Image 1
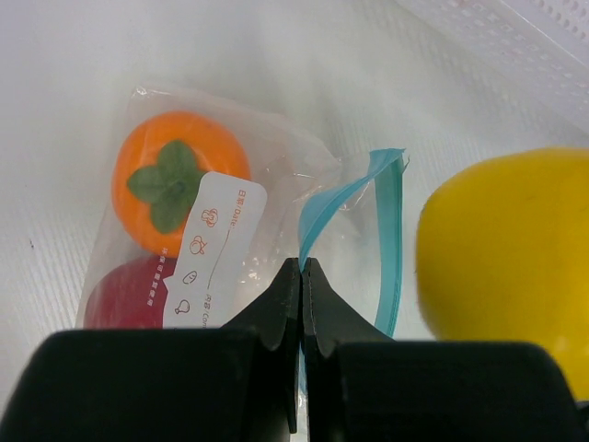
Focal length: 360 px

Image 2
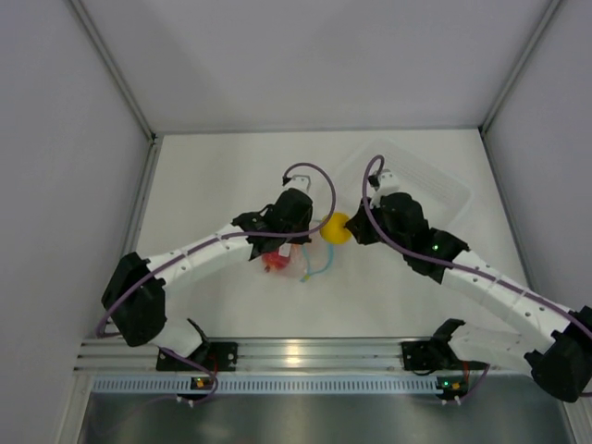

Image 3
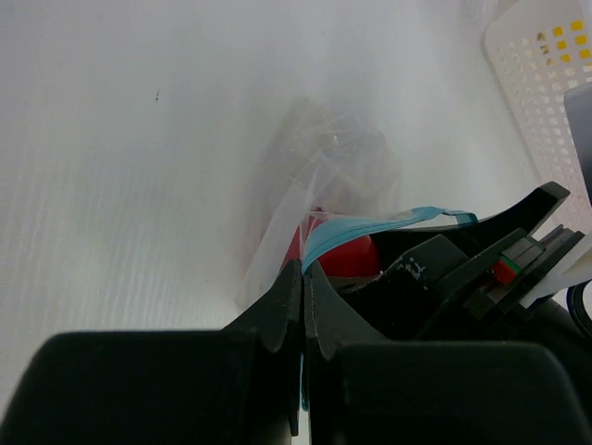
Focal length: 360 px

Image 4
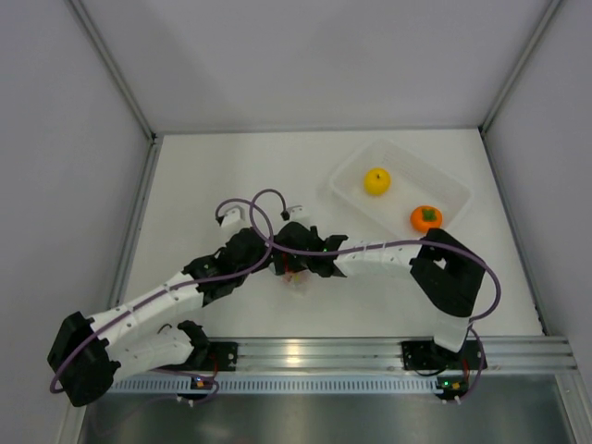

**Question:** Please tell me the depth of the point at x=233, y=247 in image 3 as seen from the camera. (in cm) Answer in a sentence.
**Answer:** I'd say 24.1 cm.

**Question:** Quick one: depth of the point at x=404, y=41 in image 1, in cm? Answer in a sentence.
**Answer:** The camera is 27.0 cm from the point at x=404, y=41 in image 1.

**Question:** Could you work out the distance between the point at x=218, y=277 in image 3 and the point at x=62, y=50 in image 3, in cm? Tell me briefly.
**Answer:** Around 15.6 cm, point to point.

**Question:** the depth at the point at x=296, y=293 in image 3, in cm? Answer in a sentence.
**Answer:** It's roughly 10.5 cm from the lens.

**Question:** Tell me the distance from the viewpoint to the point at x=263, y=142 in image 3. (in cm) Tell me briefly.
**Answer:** Estimated at 24.6 cm.

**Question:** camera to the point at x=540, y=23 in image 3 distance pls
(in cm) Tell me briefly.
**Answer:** Approximately 26.7 cm.

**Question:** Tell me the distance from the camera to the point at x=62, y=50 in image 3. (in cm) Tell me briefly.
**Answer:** 19.3 cm.

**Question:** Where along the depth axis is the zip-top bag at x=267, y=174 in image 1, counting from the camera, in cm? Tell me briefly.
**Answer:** Depth: 26.0 cm.

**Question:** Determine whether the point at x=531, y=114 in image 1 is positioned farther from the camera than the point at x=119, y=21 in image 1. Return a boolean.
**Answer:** true

